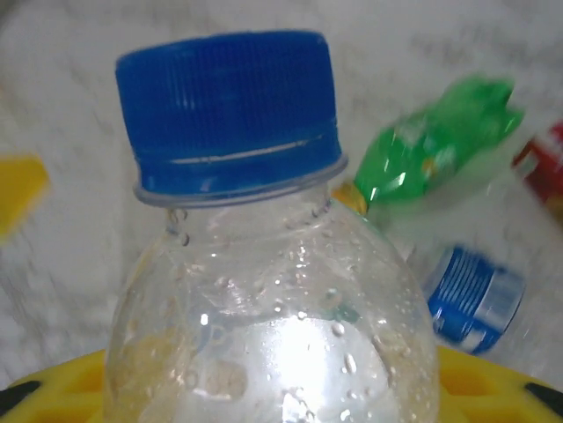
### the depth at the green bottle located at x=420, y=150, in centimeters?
around 25.4 centimeters

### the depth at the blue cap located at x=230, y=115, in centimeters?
around 6.2 centimeters

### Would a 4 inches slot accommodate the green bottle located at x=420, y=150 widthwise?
yep

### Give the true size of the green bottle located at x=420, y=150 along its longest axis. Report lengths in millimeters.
around 136 millimeters

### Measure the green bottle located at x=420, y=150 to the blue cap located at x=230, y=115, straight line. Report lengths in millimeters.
around 225 millimeters

